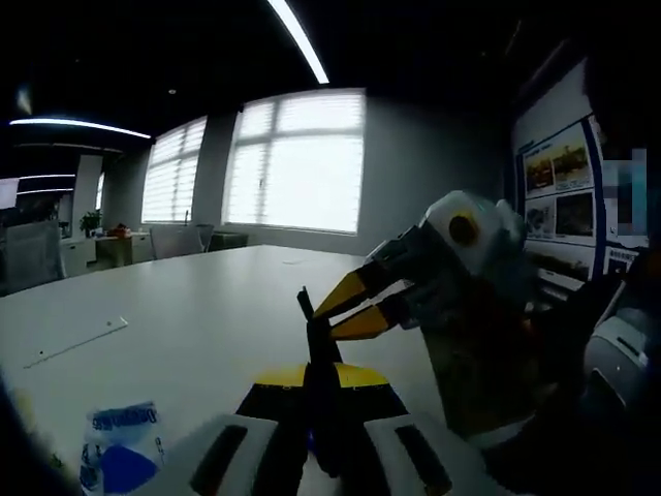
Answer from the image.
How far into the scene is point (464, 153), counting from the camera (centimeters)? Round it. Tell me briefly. Somewhere near 179 cm.
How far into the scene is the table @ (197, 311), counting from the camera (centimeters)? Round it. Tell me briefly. Somewhere near 44 cm.
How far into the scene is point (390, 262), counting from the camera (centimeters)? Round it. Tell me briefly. Somewhere near 18 cm.
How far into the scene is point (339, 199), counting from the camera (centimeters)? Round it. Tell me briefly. Somewhere near 225 cm.
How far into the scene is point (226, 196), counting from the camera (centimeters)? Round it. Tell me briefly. Somewhere near 257 cm.
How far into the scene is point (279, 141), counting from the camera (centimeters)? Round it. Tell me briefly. Somewhere near 235 cm.
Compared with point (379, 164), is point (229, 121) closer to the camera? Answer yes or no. No
